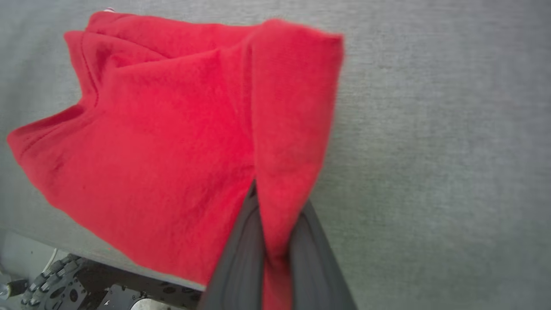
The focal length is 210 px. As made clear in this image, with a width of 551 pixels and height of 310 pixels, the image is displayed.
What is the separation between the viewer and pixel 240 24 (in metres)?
0.16

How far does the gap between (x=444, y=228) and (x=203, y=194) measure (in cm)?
14.8

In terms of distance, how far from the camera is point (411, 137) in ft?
0.42

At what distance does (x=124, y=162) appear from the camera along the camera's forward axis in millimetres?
157

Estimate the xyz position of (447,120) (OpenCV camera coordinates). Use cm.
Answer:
(10.4, -1.9, 12.3)

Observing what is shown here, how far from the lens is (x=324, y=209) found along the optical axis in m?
0.14

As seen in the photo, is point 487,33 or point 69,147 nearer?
point 487,33

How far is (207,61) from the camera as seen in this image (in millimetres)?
141

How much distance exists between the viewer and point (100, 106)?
0.564 ft

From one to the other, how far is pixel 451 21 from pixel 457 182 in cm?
10.2

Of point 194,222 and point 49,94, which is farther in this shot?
point 49,94

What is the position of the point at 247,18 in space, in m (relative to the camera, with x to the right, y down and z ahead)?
(-0.020, -0.100, 0.156)

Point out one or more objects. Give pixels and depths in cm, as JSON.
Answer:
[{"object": "garment", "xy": [163, 142], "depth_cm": 15.3}]

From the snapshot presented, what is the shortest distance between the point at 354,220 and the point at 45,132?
0.865 ft

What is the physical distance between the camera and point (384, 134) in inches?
5.12

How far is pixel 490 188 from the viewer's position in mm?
116
